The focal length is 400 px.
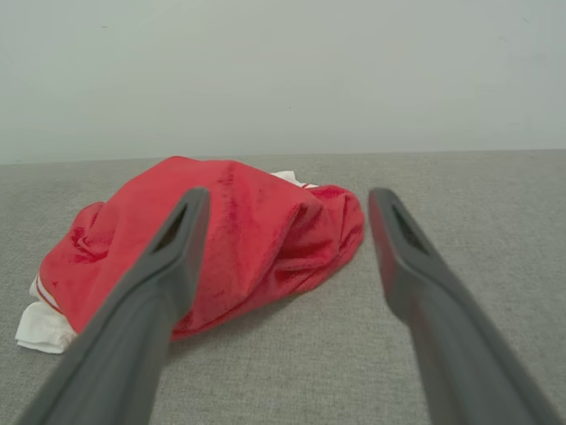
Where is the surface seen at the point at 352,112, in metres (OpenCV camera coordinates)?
(0.112, -0.161, 0.630)

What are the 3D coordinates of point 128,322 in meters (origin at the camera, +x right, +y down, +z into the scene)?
(-0.028, 0.020, 0.074)

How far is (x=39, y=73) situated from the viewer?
0.676 meters

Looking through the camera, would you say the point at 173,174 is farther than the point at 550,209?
No

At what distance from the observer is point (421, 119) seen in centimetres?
62.0

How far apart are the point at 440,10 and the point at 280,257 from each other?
18.56 inches

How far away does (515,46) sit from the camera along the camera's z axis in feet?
1.792

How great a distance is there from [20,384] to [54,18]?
604 millimetres

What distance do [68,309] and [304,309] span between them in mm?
144

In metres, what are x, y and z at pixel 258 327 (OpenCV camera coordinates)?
(-0.016, 0.073, 0.261)

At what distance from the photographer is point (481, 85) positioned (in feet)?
1.905

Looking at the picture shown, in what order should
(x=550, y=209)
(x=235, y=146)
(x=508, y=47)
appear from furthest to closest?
(x=235, y=146)
(x=508, y=47)
(x=550, y=209)

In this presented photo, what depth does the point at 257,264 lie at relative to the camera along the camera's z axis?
248 millimetres

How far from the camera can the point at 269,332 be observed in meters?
0.259

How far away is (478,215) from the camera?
0.341 meters

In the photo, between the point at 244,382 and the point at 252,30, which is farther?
the point at 252,30

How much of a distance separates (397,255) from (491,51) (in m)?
0.598

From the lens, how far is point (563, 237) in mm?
311

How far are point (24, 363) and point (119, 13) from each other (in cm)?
54.5

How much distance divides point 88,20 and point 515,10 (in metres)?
0.645

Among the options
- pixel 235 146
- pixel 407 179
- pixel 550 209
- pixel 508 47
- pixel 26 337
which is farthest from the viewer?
pixel 235 146

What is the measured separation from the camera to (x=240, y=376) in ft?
0.778
